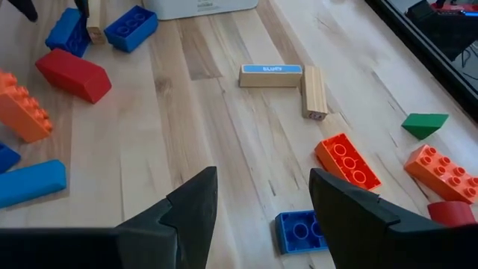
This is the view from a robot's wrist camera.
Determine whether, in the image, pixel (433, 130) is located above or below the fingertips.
above
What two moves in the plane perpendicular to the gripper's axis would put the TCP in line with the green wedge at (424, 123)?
right by 20.5 centimetres, down by 3.1 centimetres
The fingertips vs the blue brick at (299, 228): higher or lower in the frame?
higher
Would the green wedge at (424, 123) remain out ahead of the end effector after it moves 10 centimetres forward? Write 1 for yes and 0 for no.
1
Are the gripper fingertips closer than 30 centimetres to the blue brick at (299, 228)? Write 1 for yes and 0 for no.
1
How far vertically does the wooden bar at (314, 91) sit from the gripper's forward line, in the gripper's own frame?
up by 0.3 centimetres
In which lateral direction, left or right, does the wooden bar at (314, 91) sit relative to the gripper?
right
